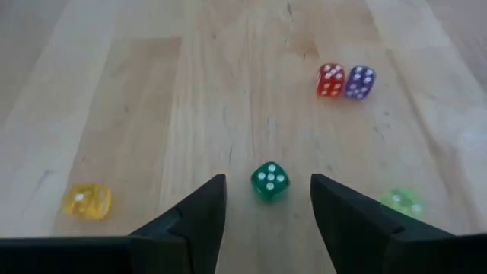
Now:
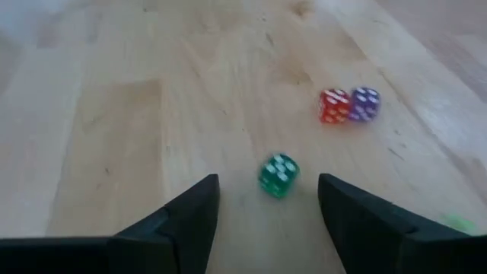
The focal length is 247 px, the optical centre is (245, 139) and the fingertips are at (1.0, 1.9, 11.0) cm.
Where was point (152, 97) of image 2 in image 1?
[170, 54]
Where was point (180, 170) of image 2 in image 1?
[185, 120]
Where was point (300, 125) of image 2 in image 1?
[298, 96]
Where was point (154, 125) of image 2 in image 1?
[169, 78]
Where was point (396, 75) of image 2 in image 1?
[402, 58]
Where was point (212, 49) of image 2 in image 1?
[233, 13]
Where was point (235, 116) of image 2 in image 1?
[241, 80]
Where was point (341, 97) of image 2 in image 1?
[336, 73]
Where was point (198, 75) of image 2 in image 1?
[215, 37]
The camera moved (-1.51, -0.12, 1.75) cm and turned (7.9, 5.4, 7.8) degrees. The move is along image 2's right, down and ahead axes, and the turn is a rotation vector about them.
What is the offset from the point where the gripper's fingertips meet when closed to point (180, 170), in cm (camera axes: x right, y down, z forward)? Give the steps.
Same point in image 1: (185, 120)
Lens distortion: small
With the camera's turn undone = (185, 120) rotated by (-7.9, -5.4, -7.8) degrees = (160, 164)
Shift in x = 160 - 180 = -20 px
Pixels from centre = 160 - 245 = -85 px
Depth = (focal length * move right - pixels from centre * move ahead) / shift = (247 * (-1.51) - (-85) * 1.75) / (-20) = (-372.97 - (-148.75)) / (-20) = -224.22 / (-20) = 11.2 cm
Right of the camera = (x - centre x) * depth / focal length = (180 - 245) * 11.2 / 247 = -2.9 cm
Down from the camera = (y - centre y) * depth / focal length = (170 - 139) * 11.2 / 247 = 1.4 cm
Offset = (right, down, depth) - fingertips = (-2.9, 1.4, 11.2) - (1.0, 1.9, 11.0) = (-3.9, -0.5, 0.2) cm
Between the fingers? maybe
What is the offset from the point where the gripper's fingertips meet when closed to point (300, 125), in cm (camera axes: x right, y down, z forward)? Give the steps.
Same point in image 1: (298, 96)
Lens distortion: small
With the camera's turn undone = (298, 96) rotated by (-7.9, -5.4, -7.8) degrees = (270, 126)
Shift in x = 270 - 300 = -30 px
Pixels from centre = 270 - 245 = 25 px
Depth = (focal length * move right - pixels from centre * move ahead) / shift = (247 * (-1.51) - 25 * 1.75) / (-30) = (-372.97 - 43.75) / (-30) = -416.72 / (-30) = 13.9 cm
Right of the camera = (x - centre x) * depth / focal length = (300 - 245) * 13.9 / 247 = 3.1 cm
Down from the camera = (y - centre y) * depth / focal length = (125 - 139) * 13.9 / 247 = -0.8 cm
Offset = (right, down, depth) - fingertips = (3.1, -0.8, 13.9) - (1.0, 1.9, 11.0) = (2.1, -2.7, 2.9) cm
Between the fingers? no
